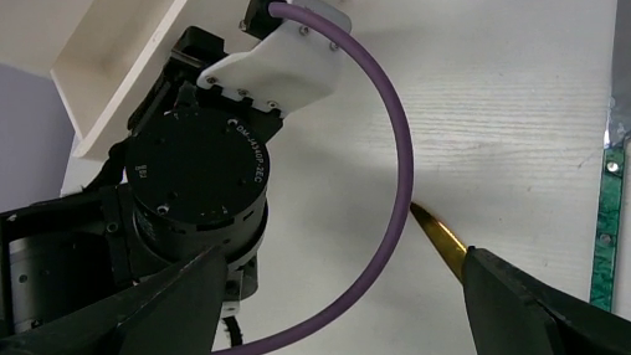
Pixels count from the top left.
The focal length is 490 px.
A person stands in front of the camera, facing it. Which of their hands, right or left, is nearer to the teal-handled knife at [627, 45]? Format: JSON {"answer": "left"}
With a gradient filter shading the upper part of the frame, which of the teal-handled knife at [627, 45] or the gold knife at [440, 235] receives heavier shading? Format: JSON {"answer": "the teal-handled knife"}
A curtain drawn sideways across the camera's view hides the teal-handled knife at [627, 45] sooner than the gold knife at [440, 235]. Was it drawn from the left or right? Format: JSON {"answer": "right"}
